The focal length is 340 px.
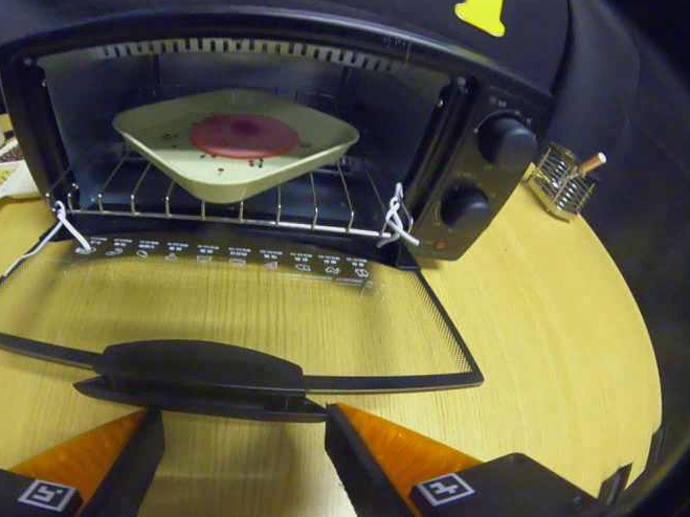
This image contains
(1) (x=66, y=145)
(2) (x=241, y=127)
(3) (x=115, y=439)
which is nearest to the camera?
(3) (x=115, y=439)

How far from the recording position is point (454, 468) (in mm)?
89

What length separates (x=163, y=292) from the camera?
0.671 feet

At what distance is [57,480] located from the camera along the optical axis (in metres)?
0.050

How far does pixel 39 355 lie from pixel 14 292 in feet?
0.245

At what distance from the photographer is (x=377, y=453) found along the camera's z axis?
10.3 centimetres

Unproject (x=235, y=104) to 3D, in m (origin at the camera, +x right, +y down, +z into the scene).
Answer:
(-0.078, -0.143, 0.238)

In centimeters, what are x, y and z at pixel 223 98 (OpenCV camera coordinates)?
(-8.8, -15.2, 24.0)

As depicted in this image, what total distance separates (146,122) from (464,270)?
298 millimetres

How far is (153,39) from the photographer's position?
11.4 cm

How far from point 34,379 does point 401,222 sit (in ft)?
0.888

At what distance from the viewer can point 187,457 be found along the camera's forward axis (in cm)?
13.7

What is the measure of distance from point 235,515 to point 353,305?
0.175m

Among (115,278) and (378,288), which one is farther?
(378,288)

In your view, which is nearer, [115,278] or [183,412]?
[183,412]

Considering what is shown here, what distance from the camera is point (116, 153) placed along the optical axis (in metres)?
0.219

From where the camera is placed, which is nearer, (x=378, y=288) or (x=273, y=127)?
(x=273, y=127)

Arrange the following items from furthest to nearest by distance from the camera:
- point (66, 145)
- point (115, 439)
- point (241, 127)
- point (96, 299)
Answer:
point (241, 127), point (96, 299), point (66, 145), point (115, 439)

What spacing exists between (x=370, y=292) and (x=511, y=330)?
0.442 feet

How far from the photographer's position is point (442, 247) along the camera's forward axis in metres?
0.266

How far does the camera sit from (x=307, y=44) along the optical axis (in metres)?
0.135

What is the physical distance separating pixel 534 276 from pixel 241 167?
31.8 cm

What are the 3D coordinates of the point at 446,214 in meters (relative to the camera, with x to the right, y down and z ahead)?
(0.072, -0.035, 0.232)
